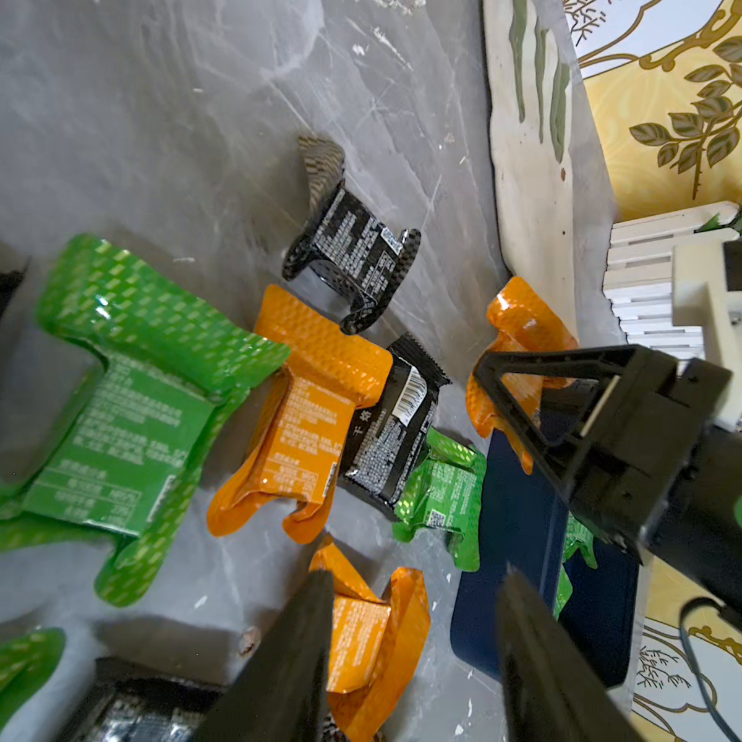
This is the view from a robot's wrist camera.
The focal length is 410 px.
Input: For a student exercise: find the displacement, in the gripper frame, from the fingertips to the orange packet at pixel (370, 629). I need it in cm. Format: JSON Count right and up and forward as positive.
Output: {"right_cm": -1.7, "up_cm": -9.7, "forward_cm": 5.3}
